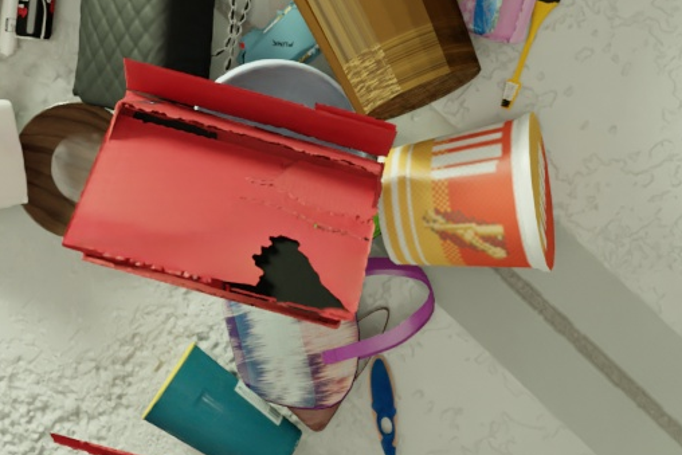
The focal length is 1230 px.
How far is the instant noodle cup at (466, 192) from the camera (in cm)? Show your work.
Opposite edges: (380, 196), (552, 196)
Actual size ≈ 13.6 cm
Size in pixels = 552 − 380 = 172 px
Distance from the camera = focal length × actual size / size in pixels = 1230 × 13.6 / 172 = 97.3 cm
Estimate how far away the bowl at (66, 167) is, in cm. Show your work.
Opposite edges: (84, 102), (35, 223)
Actual size ≈ 11.4 cm
Size in pixels = √((84 − 35)² + (223 − 102)²) = 131 px
Distance from the camera = focal length × actual size / size in pixels = 1230 × 11.4 / 131 = 107.0 cm
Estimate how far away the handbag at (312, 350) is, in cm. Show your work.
Opposite edges: (235, 369), (434, 305)
Actual size ≈ 17.4 cm
Size in pixels = √((434 − 235)² + (369 − 305)²) = 209 px
Distance from the camera = focal length × actual size / size in pixels = 1230 × 17.4 / 209 = 102.4 cm
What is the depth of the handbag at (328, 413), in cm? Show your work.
Opposite edges: (388, 312), (298, 422)
Actual size ≈ 12.1 cm
Size in pixels = √((388 − 298)² + (422 − 312)²) = 142 px
Distance from the camera = focal length × actual size / size in pixels = 1230 × 12.1 / 142 = 104.8 cm
